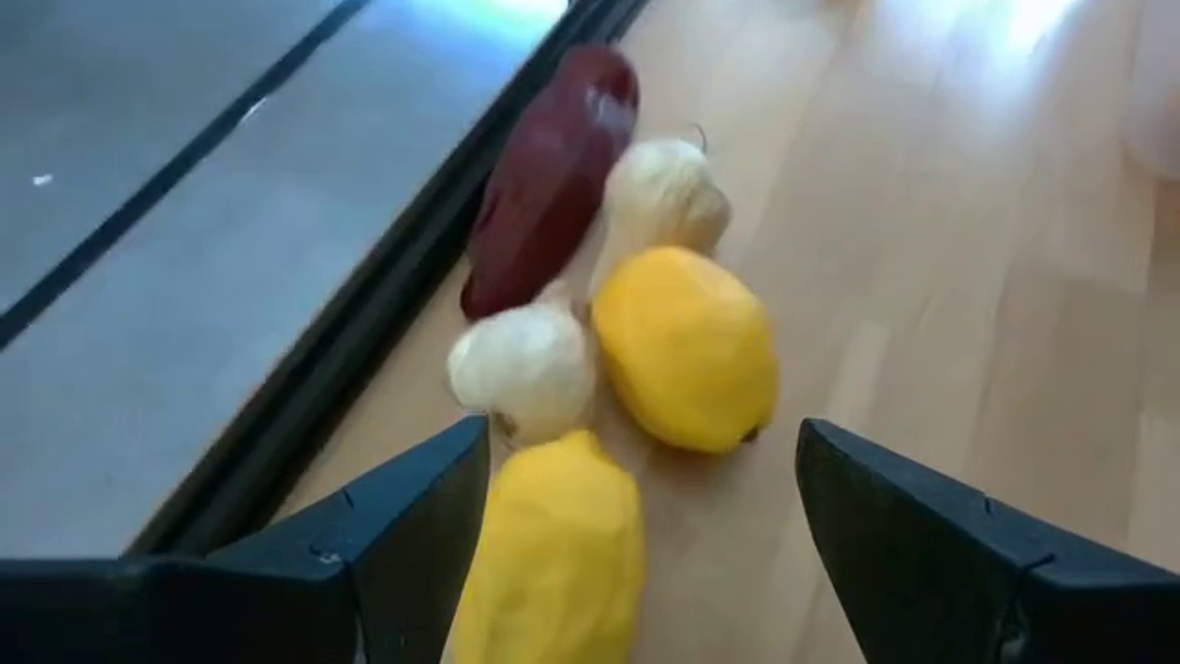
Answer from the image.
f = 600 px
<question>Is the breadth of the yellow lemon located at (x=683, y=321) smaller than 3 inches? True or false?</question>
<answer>true</answer>
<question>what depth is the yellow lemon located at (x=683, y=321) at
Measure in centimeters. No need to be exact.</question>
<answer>approx. 17 centimeters</answer>
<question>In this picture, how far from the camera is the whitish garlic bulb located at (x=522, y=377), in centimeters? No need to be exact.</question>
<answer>approx. 17 centimeters</answer>
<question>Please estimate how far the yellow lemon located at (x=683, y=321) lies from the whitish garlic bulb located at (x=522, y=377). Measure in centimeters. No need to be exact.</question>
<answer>approx. 5 centimeters</answer>
